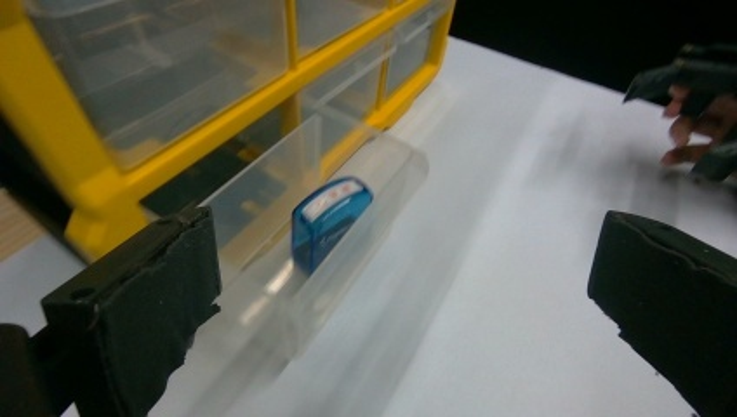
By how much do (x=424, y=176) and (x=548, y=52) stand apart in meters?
0.500

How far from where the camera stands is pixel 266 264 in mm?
270

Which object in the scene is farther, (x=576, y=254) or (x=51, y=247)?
(x=576, y=254)

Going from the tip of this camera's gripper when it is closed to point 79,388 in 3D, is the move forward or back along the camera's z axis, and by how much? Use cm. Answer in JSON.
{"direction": "back", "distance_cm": 5.8}

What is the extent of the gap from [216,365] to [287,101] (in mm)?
169

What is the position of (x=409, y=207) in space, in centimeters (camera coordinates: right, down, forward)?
(3.5, -0.1, 32.5)

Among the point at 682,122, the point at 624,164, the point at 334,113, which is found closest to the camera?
the point at 334,113

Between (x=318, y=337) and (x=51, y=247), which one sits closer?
(x=318, y=337)

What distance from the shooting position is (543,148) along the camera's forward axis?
39.7 centimetres

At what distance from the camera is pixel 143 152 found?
16.3cm

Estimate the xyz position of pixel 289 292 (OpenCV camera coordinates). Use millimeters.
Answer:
(-54, 58, 259)

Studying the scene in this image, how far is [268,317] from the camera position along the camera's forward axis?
0.168 meters

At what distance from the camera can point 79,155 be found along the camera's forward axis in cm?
13.3

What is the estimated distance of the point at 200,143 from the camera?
183mm

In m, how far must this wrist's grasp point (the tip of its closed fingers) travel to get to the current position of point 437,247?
0.193

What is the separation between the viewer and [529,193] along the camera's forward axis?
35.1 centimetres

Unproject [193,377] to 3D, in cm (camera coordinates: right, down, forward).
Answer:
(-10.3, 10.0, 22.1)

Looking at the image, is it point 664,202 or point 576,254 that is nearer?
point 576,254

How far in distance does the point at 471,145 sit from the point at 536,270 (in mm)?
151

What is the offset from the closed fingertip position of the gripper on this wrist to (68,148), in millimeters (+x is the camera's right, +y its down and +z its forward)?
(-113, -28, 16)

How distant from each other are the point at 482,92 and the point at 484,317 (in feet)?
0.969

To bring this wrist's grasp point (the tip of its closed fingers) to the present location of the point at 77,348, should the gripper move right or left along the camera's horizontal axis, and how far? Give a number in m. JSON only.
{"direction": "left", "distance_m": 0.051}

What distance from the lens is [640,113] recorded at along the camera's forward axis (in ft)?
1.506

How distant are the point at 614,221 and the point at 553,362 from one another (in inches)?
8.14

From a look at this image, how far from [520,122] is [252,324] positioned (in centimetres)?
36.2

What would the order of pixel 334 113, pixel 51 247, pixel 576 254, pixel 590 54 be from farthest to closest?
pixel 590 54 → pixel 576 254 → pixel 51 247 → pixel 334 113

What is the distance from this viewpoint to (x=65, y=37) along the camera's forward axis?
11.9cm
